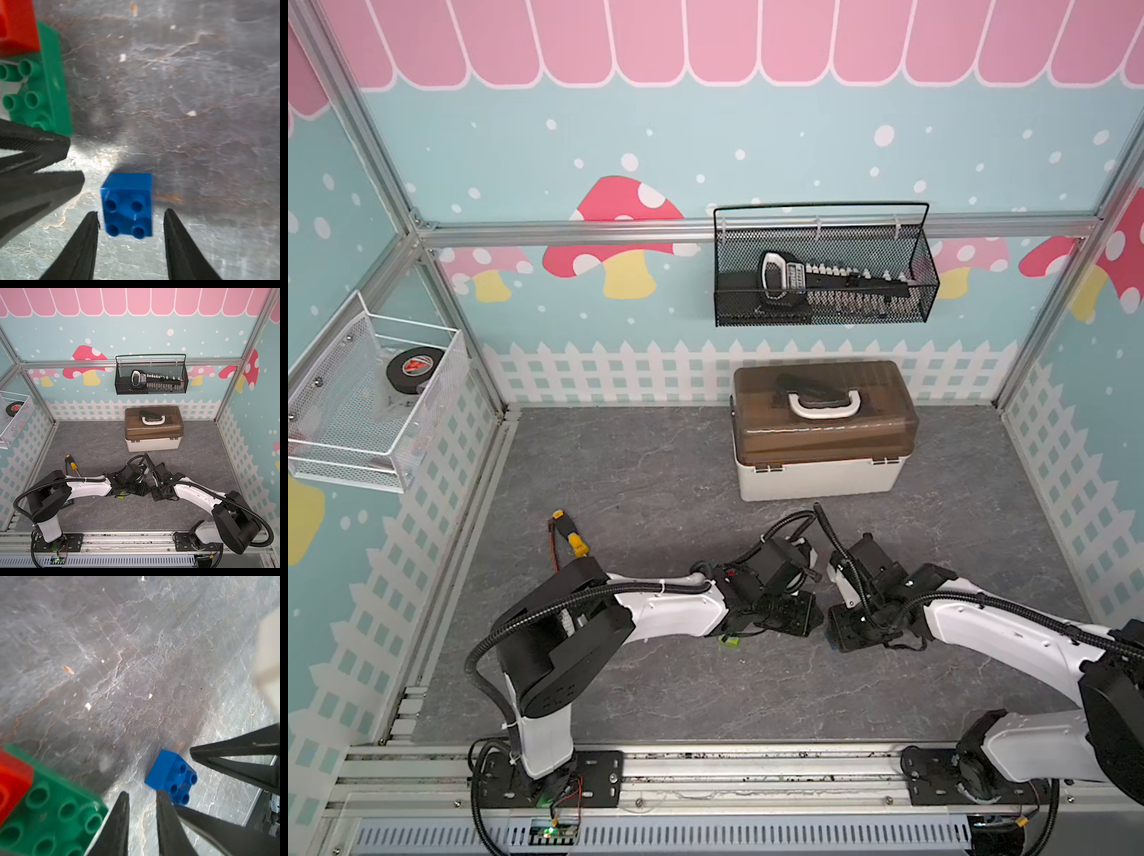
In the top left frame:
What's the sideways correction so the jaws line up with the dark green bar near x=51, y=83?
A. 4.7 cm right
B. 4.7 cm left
B
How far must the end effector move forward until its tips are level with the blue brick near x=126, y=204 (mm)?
6 mm.
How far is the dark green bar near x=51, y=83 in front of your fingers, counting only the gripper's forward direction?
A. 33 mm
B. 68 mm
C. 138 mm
A
